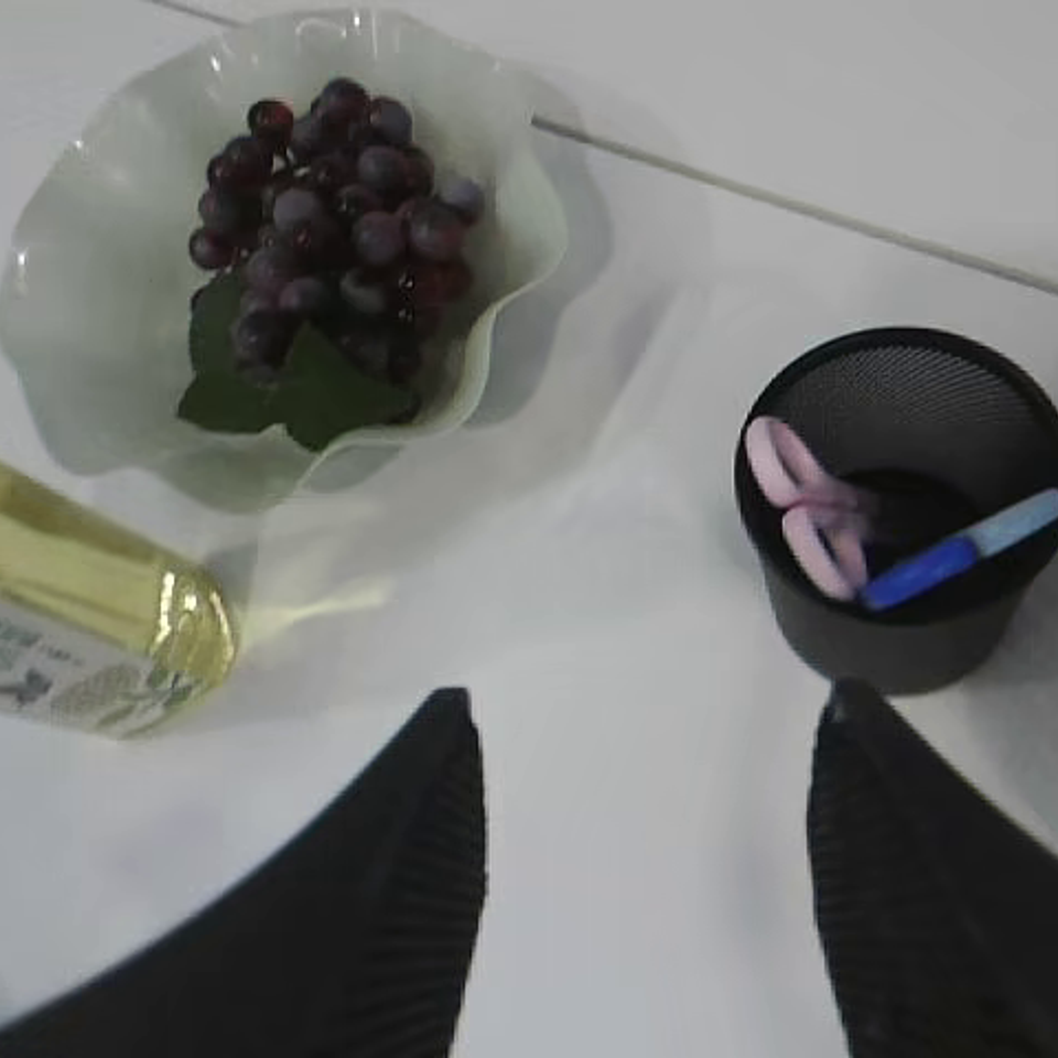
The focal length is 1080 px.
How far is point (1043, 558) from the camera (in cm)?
25.7
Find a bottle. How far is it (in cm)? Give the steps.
Pixel: (76, 627)
Edge pixels: (49, 721), (95, 514)
Apparent size = √((95 - 49)² + (721 - 514)²) = 212 px
Real size ≈ 6.6 cm
Depth = focal length · real size / apparent size = 1080 · 6.6 / 212 = 33.6 cm
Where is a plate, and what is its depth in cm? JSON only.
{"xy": [76, 287], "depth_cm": 43.1}
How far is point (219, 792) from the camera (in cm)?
38.2
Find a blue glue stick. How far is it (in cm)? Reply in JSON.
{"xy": [962, 547], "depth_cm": 24.9}
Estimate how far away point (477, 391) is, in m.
0.362
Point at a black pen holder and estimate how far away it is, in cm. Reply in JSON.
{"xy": [909, 510], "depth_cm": 36.0}
